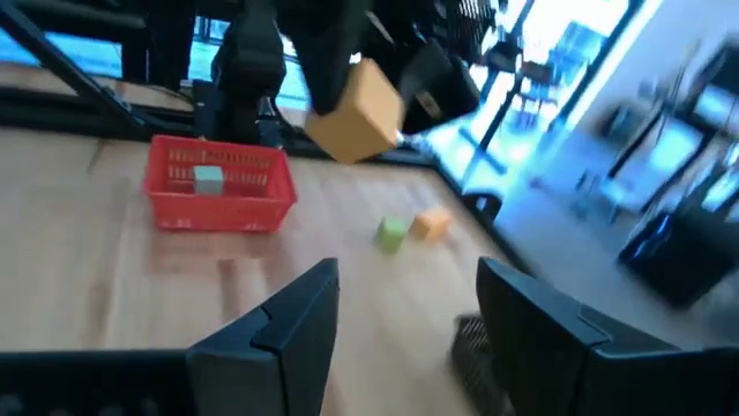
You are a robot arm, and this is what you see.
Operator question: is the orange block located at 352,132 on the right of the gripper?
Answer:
no
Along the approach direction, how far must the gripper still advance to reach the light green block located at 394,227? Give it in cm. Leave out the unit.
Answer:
35.7
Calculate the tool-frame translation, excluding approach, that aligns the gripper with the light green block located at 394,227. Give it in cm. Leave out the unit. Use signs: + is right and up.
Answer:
(+1.2, -13.9)
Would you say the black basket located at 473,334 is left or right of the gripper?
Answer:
right
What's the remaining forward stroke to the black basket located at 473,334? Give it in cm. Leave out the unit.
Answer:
22.5
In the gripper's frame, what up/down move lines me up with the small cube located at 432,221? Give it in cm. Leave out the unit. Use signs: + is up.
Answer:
-15.0
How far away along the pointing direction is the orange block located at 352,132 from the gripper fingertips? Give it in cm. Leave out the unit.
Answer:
7.6
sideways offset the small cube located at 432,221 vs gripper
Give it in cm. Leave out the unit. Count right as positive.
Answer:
+6.8
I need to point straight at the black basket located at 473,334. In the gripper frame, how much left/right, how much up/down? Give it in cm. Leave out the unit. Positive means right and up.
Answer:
(+9.0, -20.4)
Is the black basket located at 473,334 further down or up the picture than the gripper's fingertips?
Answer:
down
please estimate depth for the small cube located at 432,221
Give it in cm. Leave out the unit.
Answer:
54.1
